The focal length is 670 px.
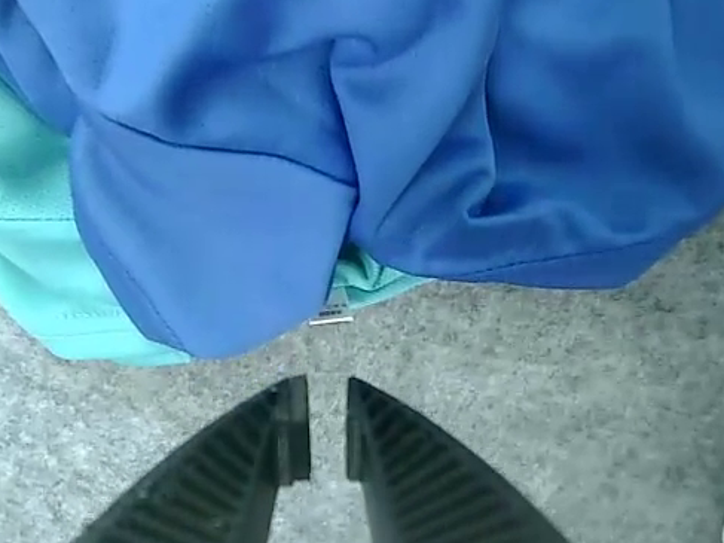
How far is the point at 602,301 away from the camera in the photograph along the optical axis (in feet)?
0.74

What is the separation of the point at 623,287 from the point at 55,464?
0.21 metres

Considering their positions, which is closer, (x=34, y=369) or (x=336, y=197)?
(x=336, y=197)

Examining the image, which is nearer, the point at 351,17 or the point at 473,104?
the point at 351,17

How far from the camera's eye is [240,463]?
106 millimetres

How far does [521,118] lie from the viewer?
7.51 inches

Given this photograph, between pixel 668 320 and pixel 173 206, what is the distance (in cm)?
16.7

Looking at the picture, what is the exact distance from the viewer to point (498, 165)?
19.6 centimetres

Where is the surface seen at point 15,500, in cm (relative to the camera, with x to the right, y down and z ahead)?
(-12.7, 8.4, 24.3)

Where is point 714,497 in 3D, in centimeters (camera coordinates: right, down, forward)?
(12.8, 8.2, 24.7)

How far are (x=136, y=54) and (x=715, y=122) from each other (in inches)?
6.14

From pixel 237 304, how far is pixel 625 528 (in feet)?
0.56

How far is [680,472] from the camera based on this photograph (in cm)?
24.4

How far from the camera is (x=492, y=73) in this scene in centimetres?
18.4

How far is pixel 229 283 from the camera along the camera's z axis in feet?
0.57

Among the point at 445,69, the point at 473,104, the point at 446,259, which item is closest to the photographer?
the point at 445,69

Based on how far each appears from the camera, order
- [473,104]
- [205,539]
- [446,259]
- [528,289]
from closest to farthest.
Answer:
[205,539] < [473,104] < [446,259] < [528,289]

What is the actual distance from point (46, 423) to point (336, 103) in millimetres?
162

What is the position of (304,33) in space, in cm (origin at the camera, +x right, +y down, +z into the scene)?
(-1.2, -4.8, 13.7)

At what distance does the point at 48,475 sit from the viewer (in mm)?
241

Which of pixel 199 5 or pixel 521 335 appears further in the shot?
pixel 521 335

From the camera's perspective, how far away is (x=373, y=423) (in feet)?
0.40

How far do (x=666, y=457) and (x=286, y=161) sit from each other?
0.18m
